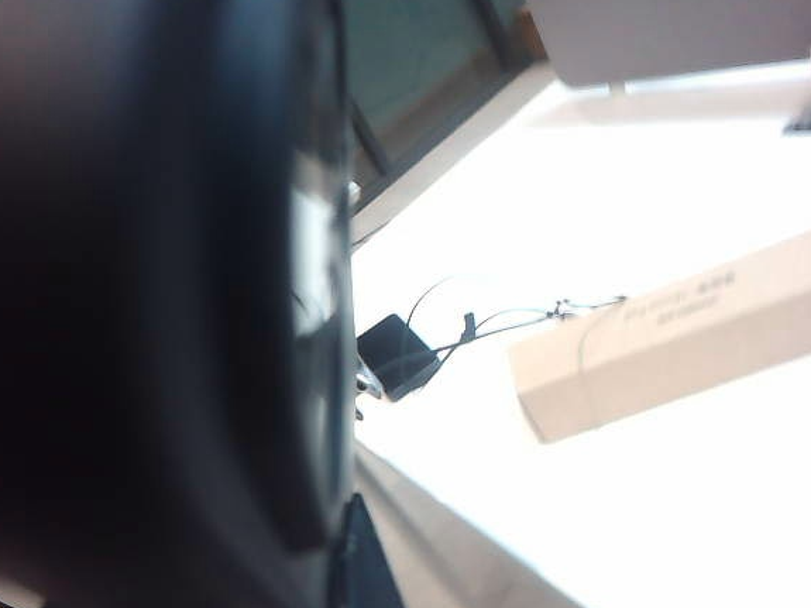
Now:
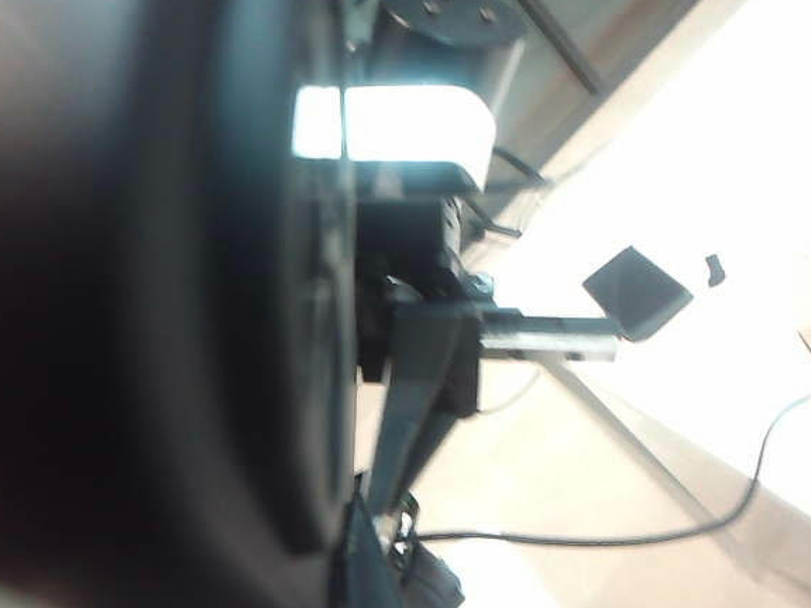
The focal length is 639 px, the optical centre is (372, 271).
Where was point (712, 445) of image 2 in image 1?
[457, 503]
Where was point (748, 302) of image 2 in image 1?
[494, 375]
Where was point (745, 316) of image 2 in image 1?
[491, 387]
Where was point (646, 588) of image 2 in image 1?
out of view
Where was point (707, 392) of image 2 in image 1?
[456, 455]
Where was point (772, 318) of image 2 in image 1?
[512, 389]
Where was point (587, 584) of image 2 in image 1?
out of view
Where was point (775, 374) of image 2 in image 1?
[511, 439]
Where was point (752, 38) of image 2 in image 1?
[514, 151]
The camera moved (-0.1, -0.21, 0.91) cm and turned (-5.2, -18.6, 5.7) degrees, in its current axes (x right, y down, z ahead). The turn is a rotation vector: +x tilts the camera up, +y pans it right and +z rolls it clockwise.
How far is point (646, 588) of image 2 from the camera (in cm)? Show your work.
Same point in image 1: out of view, so can't triangulate
Depth by eye ≈ 45.9 cm
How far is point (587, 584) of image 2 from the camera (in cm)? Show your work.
Same point in image 1: out of view, so can't triangulate
Depth by eye ≈ 49.7 cm
